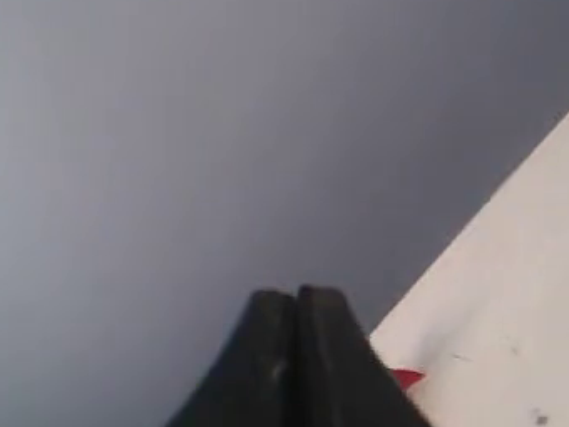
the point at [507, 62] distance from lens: 0.898 meters
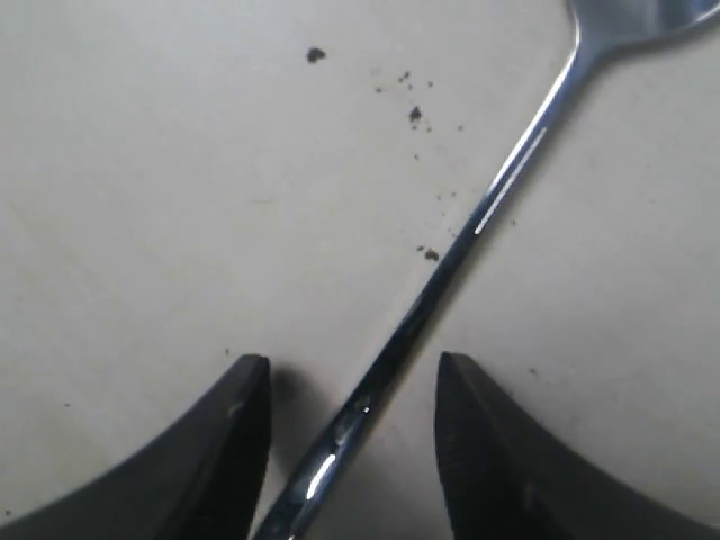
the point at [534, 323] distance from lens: 0.117 meters
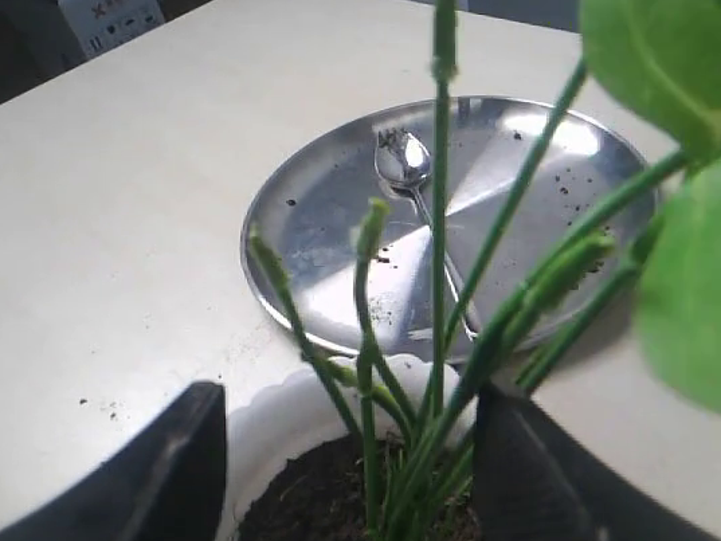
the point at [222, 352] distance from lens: 0.382 meters
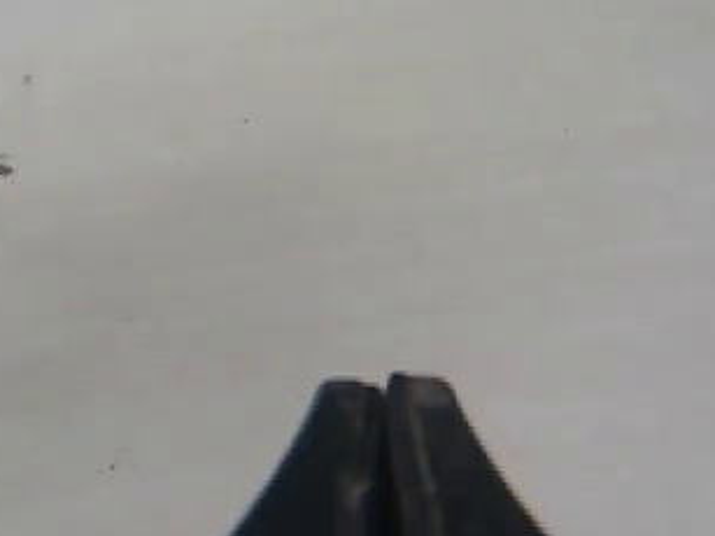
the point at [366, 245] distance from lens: 0.398 meters
